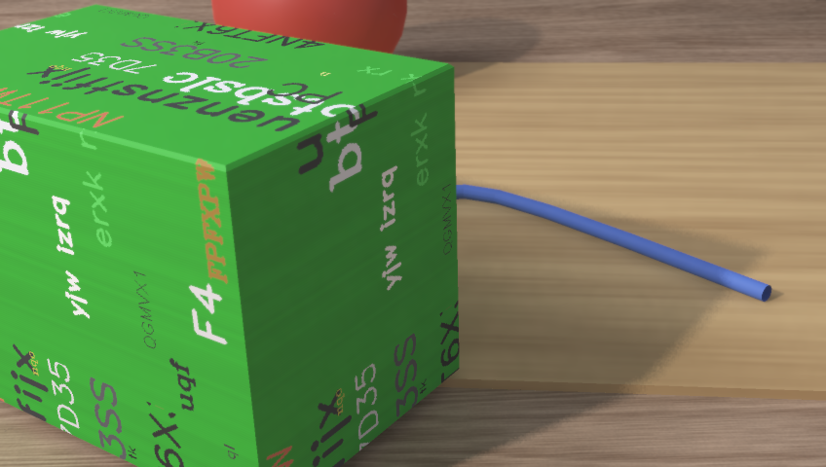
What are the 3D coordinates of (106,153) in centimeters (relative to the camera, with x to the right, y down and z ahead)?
(-5.7, -1.5, 20.9)

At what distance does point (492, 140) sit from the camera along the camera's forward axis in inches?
16.56

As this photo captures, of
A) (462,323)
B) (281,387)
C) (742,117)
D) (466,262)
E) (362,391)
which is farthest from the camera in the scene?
(742,117)

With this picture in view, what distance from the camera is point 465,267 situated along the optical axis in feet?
1.072

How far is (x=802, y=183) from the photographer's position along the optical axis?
374 millimetres

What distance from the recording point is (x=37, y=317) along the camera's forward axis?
0.245 meters

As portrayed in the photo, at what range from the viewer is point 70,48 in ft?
0.865

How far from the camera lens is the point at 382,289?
0.784ft

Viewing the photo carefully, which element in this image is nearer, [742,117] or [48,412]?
[48,412]

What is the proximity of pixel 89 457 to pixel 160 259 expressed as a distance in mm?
66

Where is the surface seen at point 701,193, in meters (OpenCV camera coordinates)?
(0.095, -0.013, 0.370)

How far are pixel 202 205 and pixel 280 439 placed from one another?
5.2cm

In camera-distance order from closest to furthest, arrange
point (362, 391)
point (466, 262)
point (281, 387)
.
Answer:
point (281, 387) < point (362, 391) < point (466, 262)

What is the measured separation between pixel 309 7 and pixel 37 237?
0.727 ft

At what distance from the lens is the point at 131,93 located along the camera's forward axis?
23.0cm

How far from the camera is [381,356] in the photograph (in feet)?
0.803

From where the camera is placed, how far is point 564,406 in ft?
0.869

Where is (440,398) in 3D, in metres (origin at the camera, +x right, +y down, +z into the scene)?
(0.007, 0.040, 0.270)

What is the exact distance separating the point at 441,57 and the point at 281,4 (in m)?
0.117

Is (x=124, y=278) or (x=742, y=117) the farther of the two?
(x=742, y=117)

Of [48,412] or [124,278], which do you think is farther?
[48,412]

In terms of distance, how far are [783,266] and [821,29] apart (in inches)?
10.82
